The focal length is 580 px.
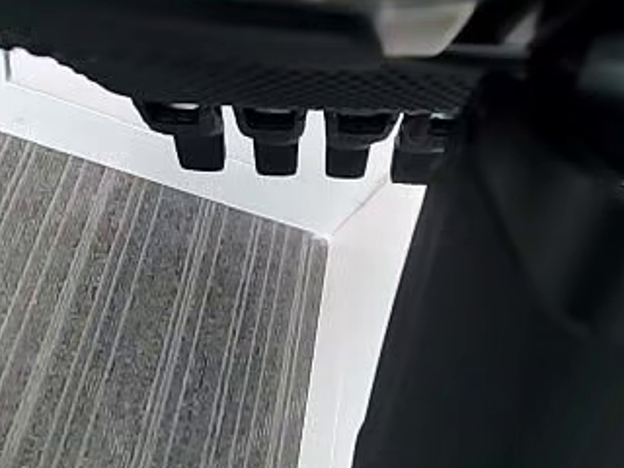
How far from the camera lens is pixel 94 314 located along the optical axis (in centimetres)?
59.9

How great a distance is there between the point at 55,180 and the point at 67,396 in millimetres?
234

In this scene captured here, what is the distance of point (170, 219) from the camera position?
2.207ft

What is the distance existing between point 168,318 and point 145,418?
10.5cm

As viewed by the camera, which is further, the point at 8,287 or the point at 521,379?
the point at 8,287

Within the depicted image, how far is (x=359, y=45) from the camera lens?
59 millimetres

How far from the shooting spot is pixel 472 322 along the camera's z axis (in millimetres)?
54

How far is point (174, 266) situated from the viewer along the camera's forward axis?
2.141 ft

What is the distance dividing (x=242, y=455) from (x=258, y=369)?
0.298ft

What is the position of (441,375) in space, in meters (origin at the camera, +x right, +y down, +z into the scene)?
(0.013, 0.014, 0.057)

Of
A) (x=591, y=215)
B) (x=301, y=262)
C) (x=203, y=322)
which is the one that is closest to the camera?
(x=591, y=215)

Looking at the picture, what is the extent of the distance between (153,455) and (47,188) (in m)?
0.30

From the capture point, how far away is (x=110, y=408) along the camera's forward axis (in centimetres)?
57.0

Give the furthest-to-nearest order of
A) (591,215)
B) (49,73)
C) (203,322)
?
1. (203,322)
2. (49,73)
3. (591,215)

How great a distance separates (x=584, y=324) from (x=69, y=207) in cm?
65.4

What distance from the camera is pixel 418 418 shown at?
0.06 m

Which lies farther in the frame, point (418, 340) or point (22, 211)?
point (22, 211)

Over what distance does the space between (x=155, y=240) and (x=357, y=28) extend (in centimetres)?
62.7

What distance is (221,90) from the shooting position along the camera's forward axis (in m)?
0.08

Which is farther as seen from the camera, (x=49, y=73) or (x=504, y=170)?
(x=49, y=73)

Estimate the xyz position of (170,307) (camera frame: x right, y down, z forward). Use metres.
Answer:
(-0.155, 0.080, 0.632)

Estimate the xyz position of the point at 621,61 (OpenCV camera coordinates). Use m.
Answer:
(0.026, -0.015, 0.050)

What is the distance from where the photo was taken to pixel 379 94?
0.07 m
